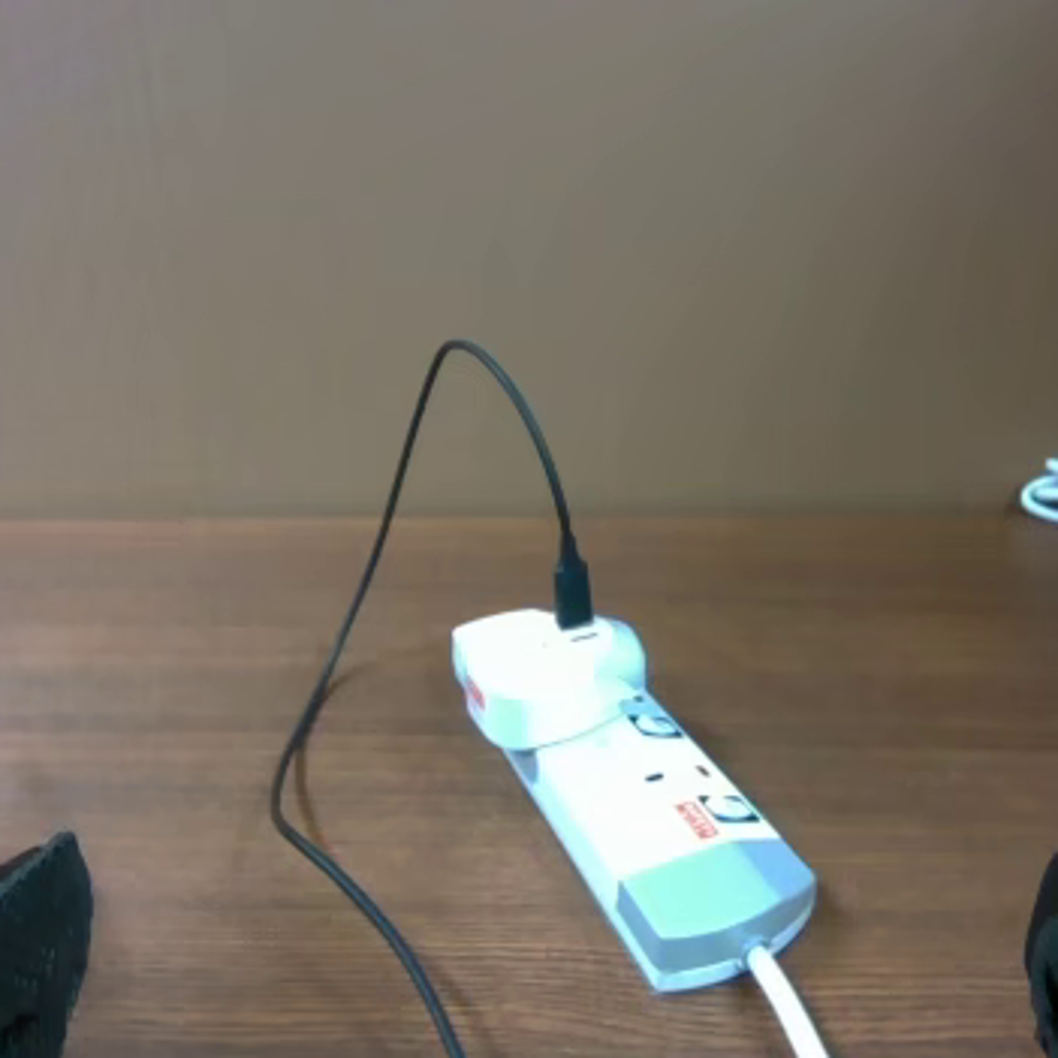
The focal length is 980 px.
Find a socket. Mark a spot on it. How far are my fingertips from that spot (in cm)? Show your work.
Where the fingertips would meet: pixel (558, 899), depth ~ 9.5 cm
Socket: pixel (631, 800), depth ~ 35.2 cm
Ahead = object depth - fingertip depth = 35.2 - 9.5 = 25.7 cm
Right of the fingertips ~ 2.6 cm
Down from the fingertips ~ 5.9 cm
Straight-line distance = sqrt(ahead**2 + right**2 + down**2) = sqrt(25.7**2 + 2.6**2 + 5.9**2) = 26.5 cm
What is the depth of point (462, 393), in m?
0.62
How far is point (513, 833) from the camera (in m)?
0.37
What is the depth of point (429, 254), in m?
0.58
